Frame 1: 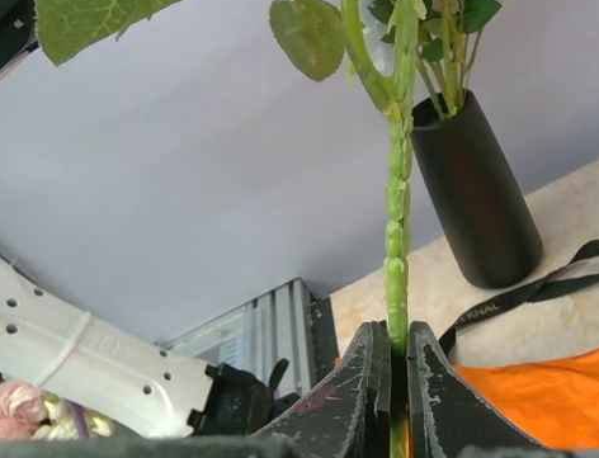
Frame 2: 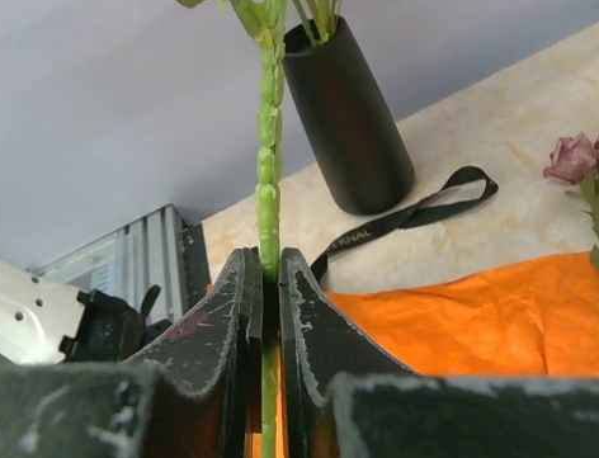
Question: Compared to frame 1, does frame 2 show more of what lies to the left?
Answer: No.

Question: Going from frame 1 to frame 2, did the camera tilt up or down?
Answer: Down.

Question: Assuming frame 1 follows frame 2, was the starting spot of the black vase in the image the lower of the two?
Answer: No.

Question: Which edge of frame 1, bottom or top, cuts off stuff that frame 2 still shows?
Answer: Bottom.

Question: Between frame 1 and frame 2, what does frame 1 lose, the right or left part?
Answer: Right.

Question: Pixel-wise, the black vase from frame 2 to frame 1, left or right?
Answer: Right.

